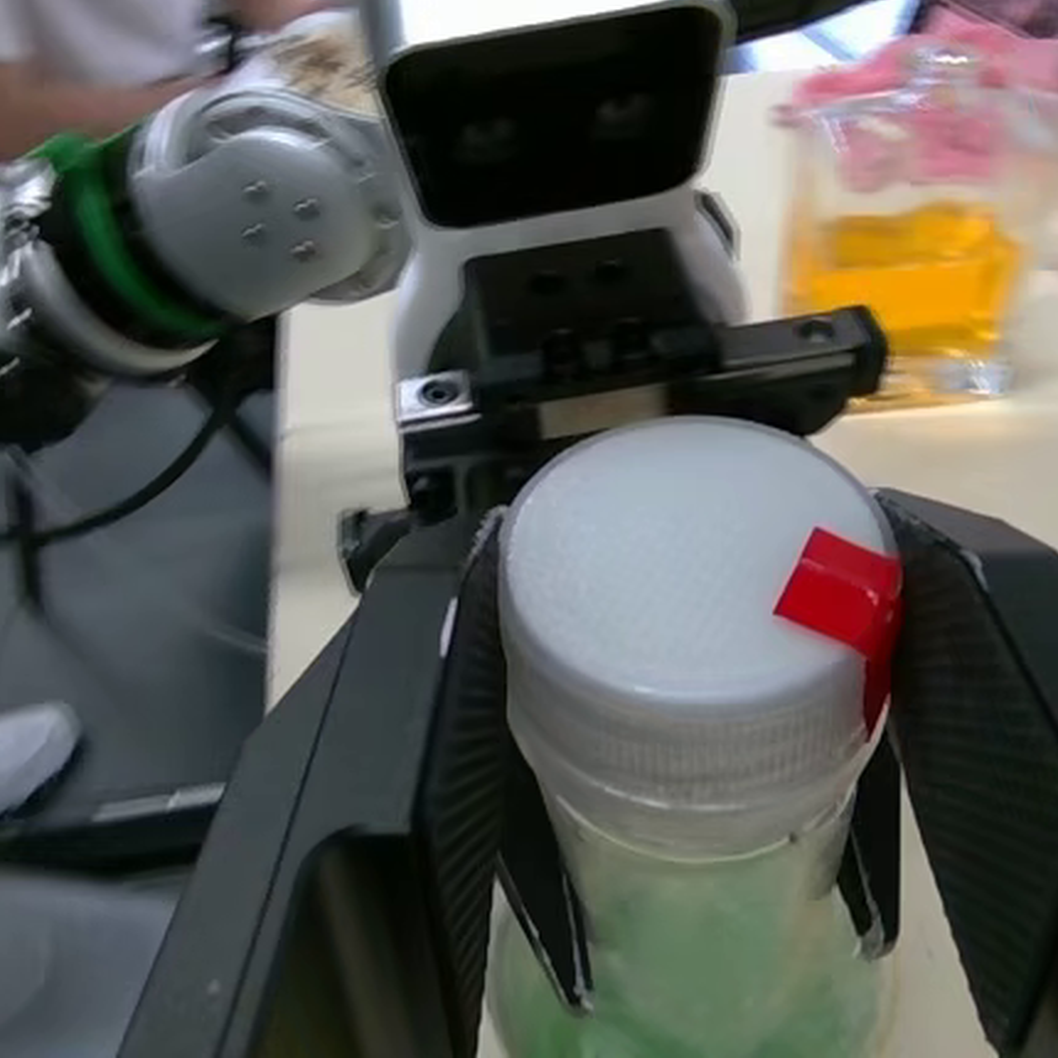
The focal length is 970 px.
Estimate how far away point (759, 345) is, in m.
0.14
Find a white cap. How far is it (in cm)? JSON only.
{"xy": [690, 719], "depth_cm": 7.7}
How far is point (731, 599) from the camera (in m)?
0.08
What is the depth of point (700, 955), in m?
0.11
